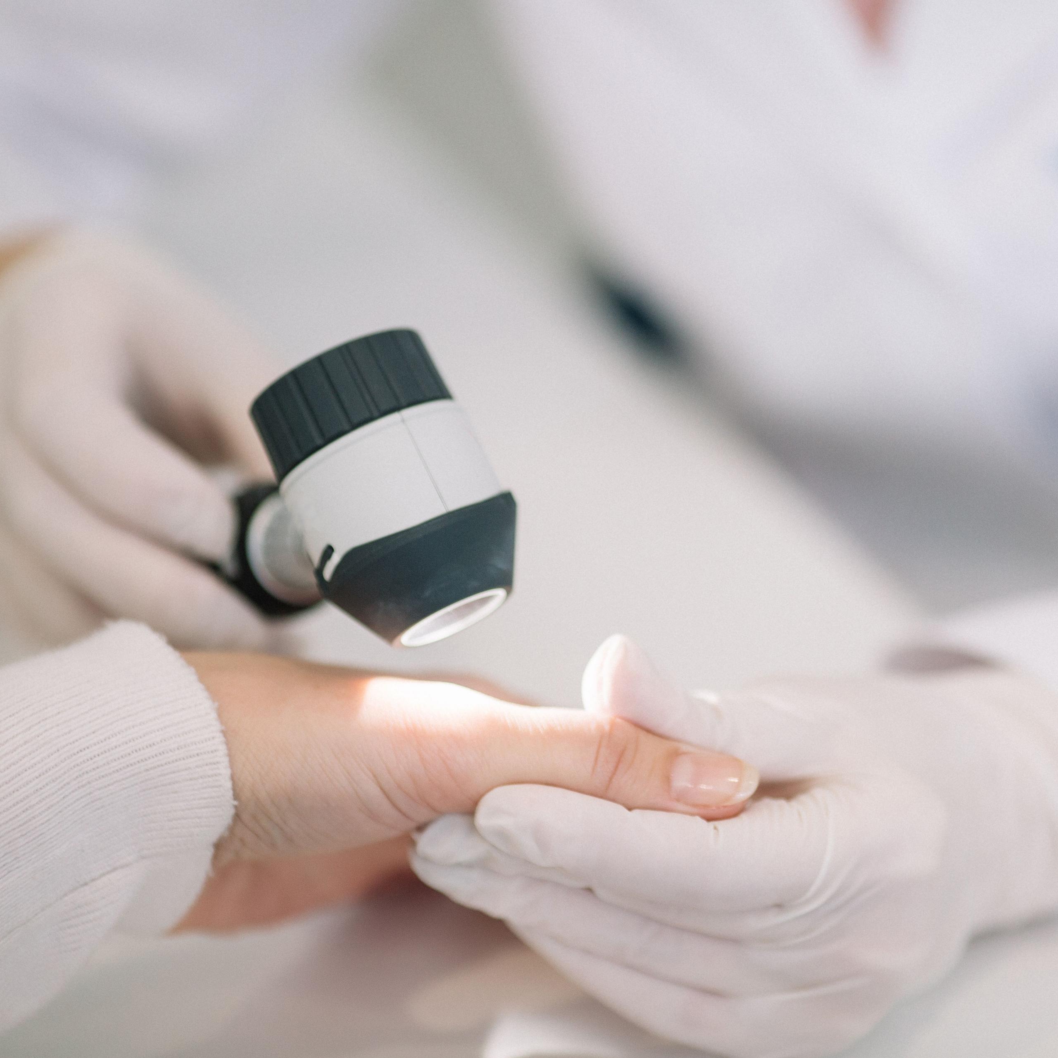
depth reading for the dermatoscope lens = 29 cm
